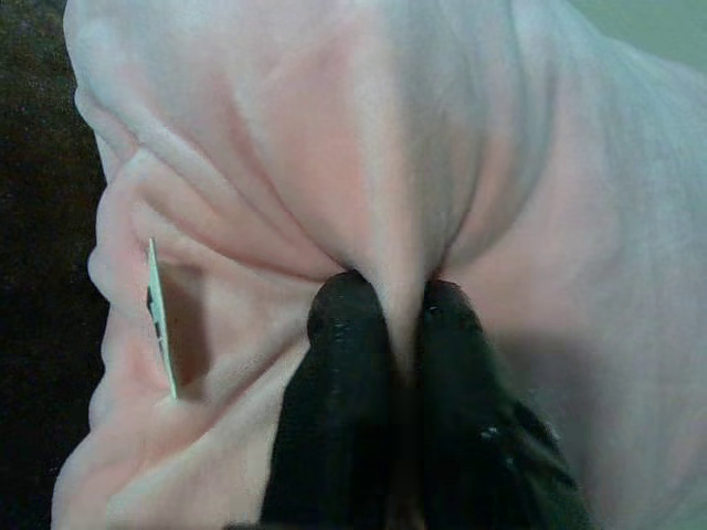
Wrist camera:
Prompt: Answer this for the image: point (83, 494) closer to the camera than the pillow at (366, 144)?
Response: no

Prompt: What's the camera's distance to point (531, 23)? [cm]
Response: around 11 centimeters

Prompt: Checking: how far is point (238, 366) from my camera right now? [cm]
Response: around 10 centimeters

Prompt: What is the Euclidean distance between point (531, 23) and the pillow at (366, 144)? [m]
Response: around 0.06 meters

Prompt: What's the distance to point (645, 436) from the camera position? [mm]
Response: around 116 millimeters

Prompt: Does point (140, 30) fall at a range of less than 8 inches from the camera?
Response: yes

